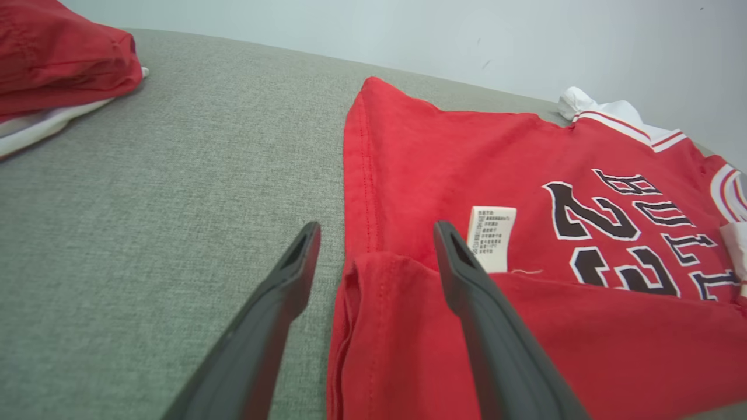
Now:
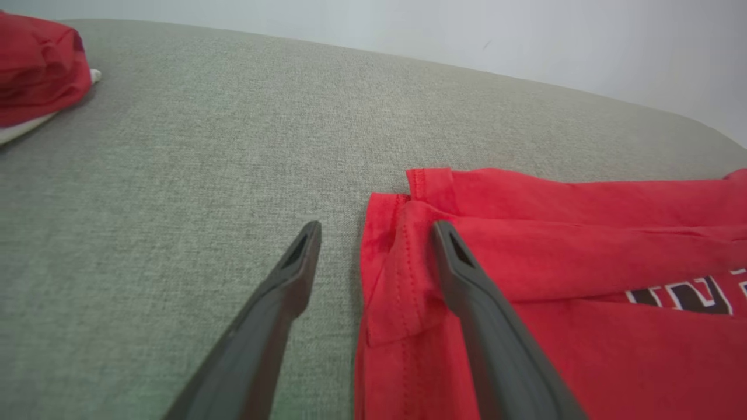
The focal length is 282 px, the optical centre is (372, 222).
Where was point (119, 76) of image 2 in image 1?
[163, 74]
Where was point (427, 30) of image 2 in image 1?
[431, 49]
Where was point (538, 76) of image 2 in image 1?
[535, 94]
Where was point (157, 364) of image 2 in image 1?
[189, 273]
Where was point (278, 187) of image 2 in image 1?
[288, 162]
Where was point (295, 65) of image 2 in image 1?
[309, 72]
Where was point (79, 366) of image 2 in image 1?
[131, 270]
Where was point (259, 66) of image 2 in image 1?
[278, 72]
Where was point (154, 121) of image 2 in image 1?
[192, 108]
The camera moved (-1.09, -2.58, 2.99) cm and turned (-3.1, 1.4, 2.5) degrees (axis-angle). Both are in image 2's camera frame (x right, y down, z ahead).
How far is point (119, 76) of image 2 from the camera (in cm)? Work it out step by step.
Same point in image 1: (163, 74)
Lens distortion: too large to triangulate
Depth by eye ~ 17.3 cm
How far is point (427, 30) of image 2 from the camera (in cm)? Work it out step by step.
Same point in image 1: (431, 49)
Lens distortion: small
Without the rotation = (431, 49) rotated by (3.1, -1.4, -2.5) degrees = (418, 26)
Shift in x = 418 - 427 = -9 px, too small to triangulate
Depth by eye ~ 44.8 cm
